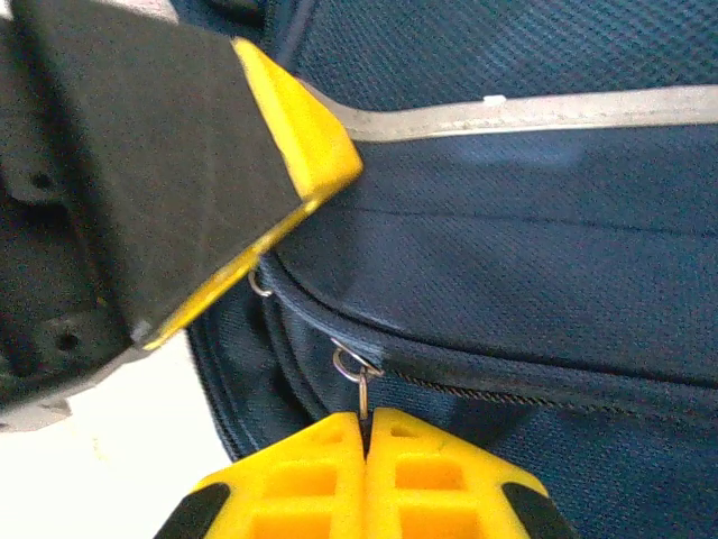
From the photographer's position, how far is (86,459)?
0.208 metres

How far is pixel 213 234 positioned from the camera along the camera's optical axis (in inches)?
2.76

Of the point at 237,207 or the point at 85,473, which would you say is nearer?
the point at 237,207

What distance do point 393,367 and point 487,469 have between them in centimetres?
2.4

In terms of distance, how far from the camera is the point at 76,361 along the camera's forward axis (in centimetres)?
6.1

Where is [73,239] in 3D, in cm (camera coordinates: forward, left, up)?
(6.5, 4.3, 0.4)

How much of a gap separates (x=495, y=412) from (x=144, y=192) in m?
0.083

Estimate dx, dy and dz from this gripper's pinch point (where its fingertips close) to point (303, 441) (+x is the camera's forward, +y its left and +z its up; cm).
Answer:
(-1.6, 1.1, 0.5)

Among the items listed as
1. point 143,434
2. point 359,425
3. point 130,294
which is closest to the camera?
point 130,294

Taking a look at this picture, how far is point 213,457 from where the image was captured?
0.192 metres

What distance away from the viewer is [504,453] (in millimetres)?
98

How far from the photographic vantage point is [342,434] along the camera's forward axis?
0.266 ft

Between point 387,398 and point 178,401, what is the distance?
0.130 m

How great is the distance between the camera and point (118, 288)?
6.4 cm

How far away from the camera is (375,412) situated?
89 millimetres

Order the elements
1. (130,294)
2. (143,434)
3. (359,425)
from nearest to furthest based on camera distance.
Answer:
(130,294) < (359,425) < (143,434)

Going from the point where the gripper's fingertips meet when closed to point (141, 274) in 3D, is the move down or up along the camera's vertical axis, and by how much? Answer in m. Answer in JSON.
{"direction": "up", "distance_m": 0.035}

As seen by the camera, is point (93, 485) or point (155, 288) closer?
point (155, 288)

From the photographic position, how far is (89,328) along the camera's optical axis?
63 millimetres

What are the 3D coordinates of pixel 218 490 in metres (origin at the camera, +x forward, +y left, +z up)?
(0.063, 0.021, -0.032)

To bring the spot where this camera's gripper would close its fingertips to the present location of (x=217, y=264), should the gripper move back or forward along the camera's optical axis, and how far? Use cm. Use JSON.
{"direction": "back", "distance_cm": 2.4}

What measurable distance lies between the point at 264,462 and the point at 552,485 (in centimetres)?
6.3

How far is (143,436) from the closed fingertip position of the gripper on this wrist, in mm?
155

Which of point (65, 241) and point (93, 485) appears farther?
point (93, 485)

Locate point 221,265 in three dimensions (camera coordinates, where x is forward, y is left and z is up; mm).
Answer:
(69, 22, 1)
